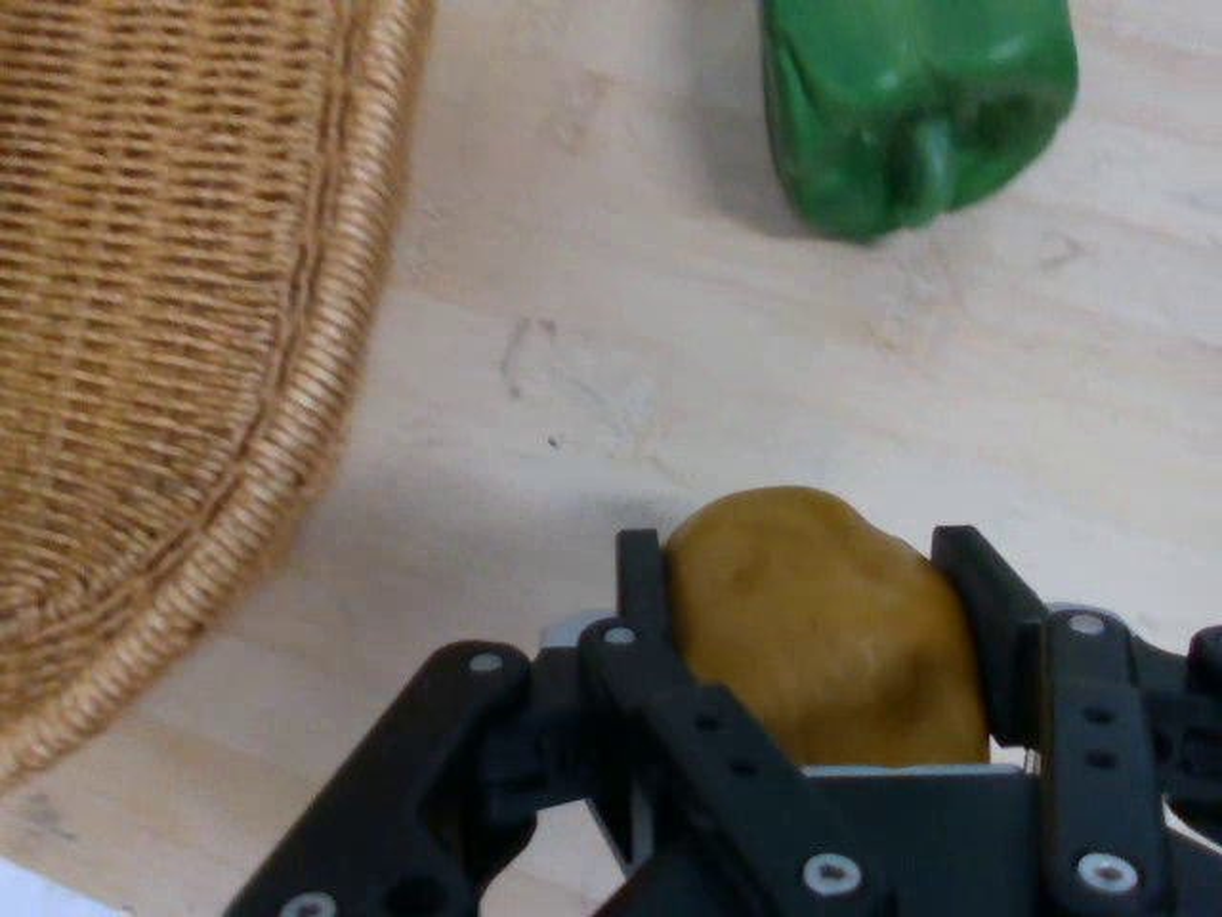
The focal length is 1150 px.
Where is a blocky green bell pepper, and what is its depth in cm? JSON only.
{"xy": [909, 106], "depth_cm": 23.9}
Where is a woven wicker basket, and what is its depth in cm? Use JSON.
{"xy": [201, 151], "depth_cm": 30.1}
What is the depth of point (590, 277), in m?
0.285
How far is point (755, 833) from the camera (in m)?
0.098
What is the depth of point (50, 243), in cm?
30.2
